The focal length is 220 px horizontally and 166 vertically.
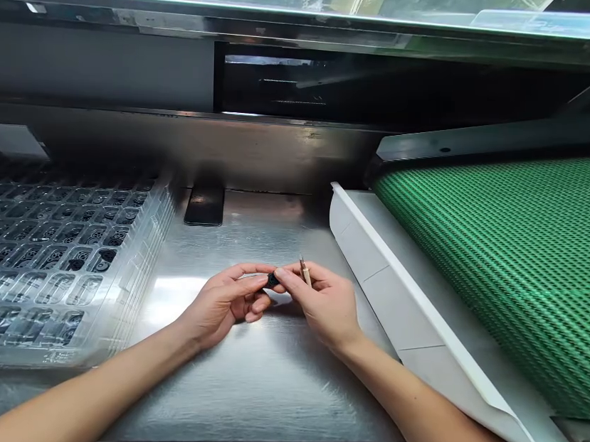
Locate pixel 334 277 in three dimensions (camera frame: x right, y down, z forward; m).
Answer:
(0.044, 0.092, 0.289)

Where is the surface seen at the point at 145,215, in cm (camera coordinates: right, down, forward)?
(-25.0, -1.5, 32.6)

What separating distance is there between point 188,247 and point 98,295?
0.18 m

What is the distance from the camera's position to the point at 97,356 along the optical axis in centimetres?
17.5

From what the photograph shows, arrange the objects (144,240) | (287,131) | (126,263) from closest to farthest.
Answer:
(126,263), (144,240), (287,131)

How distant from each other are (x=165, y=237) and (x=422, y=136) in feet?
1.71

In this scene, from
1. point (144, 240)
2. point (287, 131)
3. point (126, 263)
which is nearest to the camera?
point (126, 263)

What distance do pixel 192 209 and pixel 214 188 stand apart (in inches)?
4.58

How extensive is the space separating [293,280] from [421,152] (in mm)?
389

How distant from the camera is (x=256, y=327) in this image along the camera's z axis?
30.3 centimetres

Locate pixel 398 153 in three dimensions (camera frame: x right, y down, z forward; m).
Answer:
(0.173, -0.156, 0.469)

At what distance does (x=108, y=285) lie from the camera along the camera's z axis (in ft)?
0.71

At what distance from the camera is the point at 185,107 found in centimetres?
37.9

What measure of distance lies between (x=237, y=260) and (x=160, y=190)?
0.742ft

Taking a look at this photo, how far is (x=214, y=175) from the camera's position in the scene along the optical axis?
0.54 metres

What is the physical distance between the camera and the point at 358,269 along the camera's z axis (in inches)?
16.78

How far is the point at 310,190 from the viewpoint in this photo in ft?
2.05

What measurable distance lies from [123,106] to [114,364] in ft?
1.66

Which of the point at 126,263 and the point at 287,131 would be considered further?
the point at 287,131

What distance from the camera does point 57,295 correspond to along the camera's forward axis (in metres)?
0.20

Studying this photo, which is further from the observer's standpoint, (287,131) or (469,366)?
(287,131)

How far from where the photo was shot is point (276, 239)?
0.46 m
